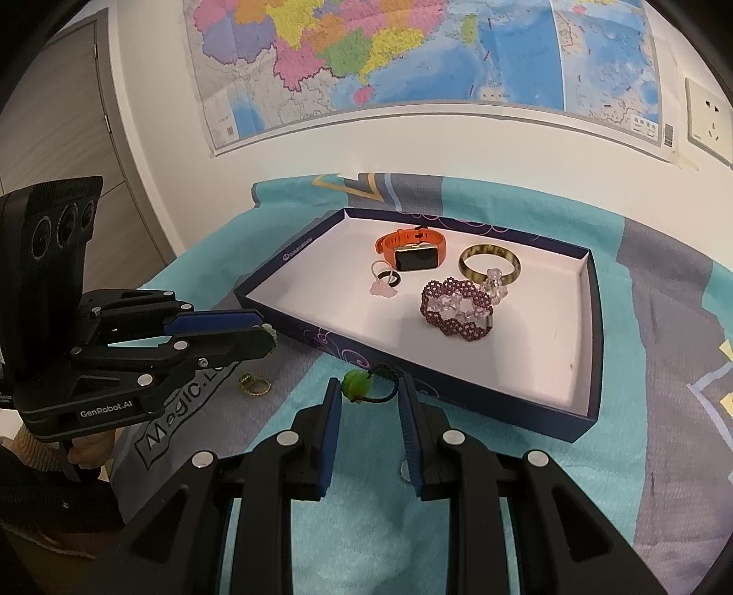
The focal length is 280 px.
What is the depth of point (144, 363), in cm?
9.2
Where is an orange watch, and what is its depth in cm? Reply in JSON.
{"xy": [418, 248], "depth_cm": 25.3}
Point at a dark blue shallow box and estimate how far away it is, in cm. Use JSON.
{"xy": [563, 424], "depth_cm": 11.7}
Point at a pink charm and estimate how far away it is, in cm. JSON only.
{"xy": [380, 288], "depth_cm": 25.6}
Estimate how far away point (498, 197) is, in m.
0.309
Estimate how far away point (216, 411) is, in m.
0.187
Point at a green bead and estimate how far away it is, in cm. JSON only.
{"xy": [357, 381], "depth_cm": 12.5}
